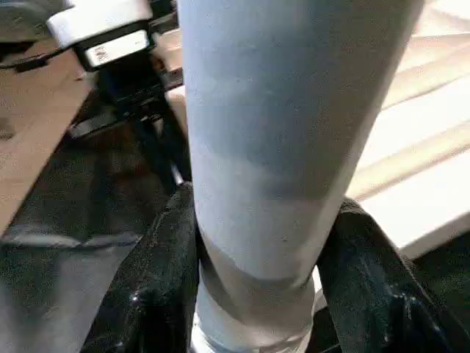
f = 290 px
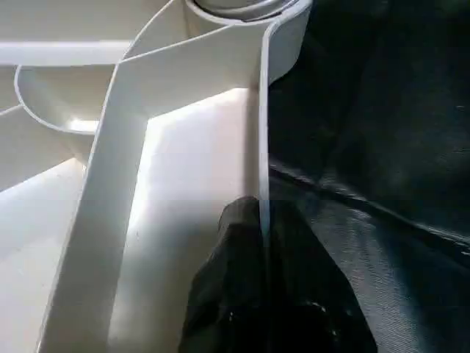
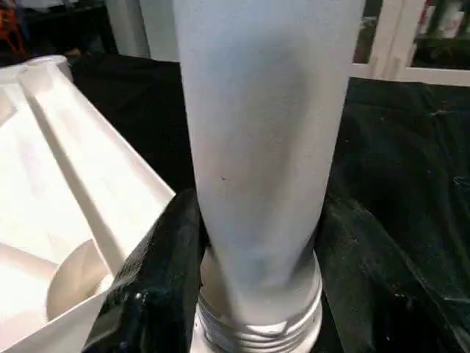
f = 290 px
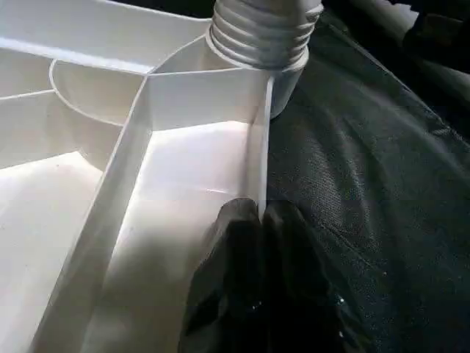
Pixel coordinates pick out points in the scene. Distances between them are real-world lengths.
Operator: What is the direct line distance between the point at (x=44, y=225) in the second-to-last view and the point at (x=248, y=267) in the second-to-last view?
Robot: Just about 17.5 cm.
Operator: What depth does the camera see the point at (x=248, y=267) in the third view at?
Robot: 8.1 cm or so.
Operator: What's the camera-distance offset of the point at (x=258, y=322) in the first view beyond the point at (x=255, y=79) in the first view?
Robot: It's 4.4 cm farther away.
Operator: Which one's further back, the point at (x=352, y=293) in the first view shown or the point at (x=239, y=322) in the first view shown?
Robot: The point at (x=239, y=322) in the first view shown lies farther out.
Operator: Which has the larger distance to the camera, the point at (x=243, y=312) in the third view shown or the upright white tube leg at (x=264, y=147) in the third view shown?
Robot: That's the point at (x=243, y=312) in the third view shown.
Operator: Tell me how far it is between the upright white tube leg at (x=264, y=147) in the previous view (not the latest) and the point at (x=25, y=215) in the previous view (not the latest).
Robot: Close to 21.4 cm.
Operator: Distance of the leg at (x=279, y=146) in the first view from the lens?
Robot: Looks like 4.9 cm.
